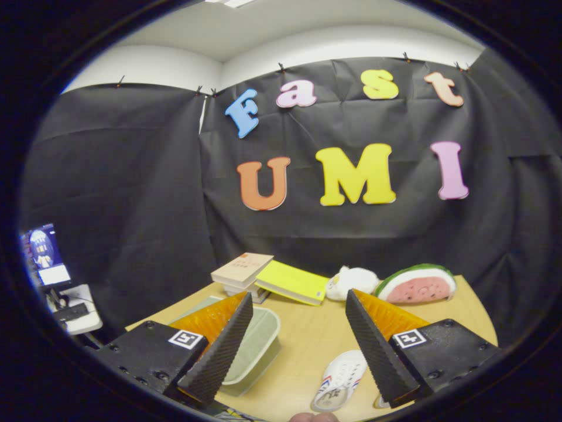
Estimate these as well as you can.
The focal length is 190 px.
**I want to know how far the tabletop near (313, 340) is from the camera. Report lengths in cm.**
38.0

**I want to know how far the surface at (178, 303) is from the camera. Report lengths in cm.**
59.2

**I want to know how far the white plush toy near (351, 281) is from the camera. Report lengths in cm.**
54.4

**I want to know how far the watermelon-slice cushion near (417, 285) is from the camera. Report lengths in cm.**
42.1

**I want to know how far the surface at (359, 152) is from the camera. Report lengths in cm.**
73.4

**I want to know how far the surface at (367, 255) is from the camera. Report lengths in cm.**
76.1

